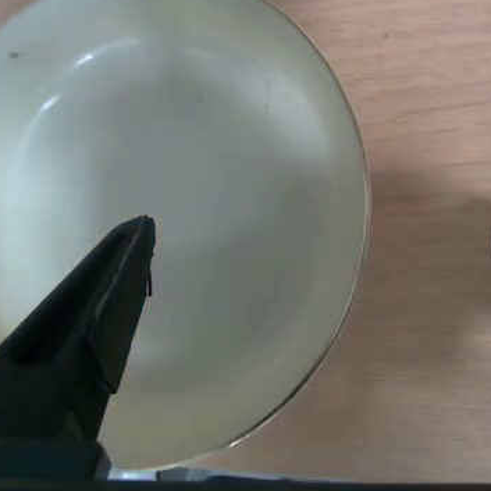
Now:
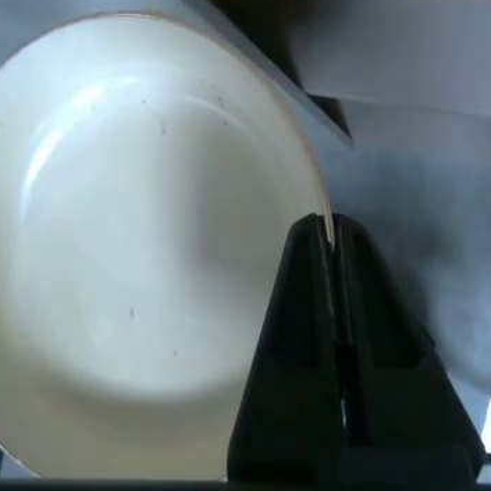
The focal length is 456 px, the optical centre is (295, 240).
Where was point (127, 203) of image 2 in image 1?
out of view
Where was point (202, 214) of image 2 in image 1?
out of view
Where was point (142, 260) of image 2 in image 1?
out of view
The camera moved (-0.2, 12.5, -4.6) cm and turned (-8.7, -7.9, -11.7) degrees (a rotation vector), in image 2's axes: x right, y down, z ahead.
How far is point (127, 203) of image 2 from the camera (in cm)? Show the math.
Same point in image 1: out of view, so can't triangulate
Depth by eye ≈ 18.9 cm
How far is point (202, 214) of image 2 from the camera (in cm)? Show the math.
Same point in image 1: out of view, so can't triangulate
Depth by eye ≈ 18.1 cm
